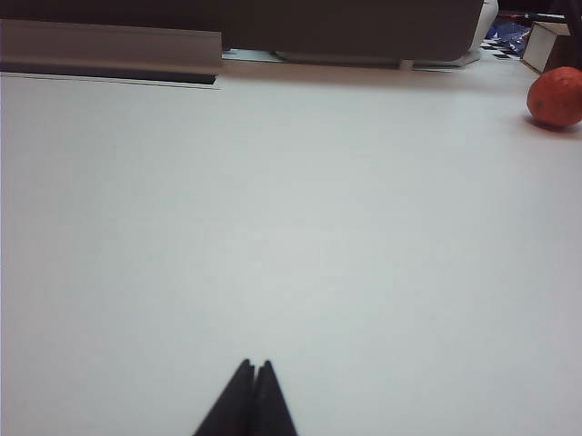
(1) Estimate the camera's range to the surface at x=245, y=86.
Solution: 61.6 cm
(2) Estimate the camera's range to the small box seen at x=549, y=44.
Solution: 75.1 cm
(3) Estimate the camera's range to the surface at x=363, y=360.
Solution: 24.3 cm
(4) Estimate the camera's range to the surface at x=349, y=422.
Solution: 21.3 cm
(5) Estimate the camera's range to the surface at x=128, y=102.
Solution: 54.3 cm
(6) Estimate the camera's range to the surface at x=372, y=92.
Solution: 62.8 cm
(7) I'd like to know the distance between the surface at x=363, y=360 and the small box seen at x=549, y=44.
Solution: 76.9 cm
